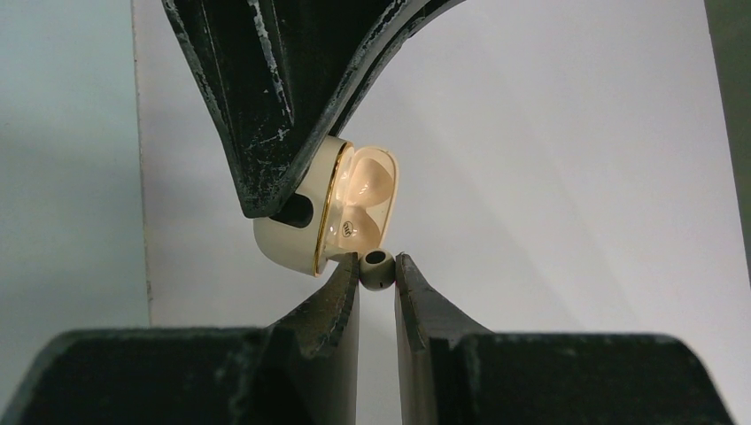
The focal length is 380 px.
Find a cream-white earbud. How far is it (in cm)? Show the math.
Location: (375, 270)
Edge pixels: (377, 249), (377, 290)
Size in pixels = 290 − 249 = 41 px
True size ≈ 1.6 cm
Depth = focal length × true size / size in pixels = 380 × 1.6 / 41 = 14.8 cm
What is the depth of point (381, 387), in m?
0.599
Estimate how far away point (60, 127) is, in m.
0.441
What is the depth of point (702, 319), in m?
0.598
